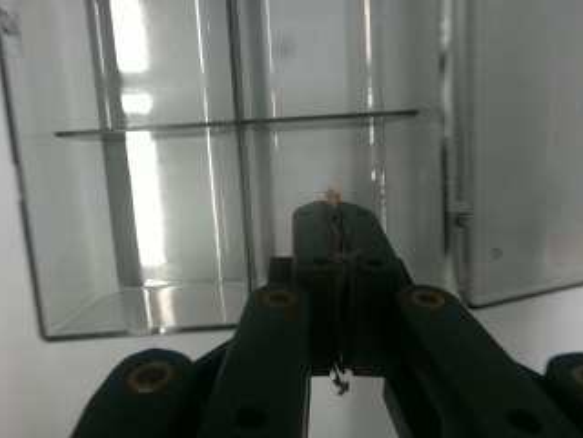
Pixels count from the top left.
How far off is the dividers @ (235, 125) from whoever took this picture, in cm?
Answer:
15.0
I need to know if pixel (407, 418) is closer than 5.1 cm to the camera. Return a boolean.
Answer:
False
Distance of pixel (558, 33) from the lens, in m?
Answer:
0.149
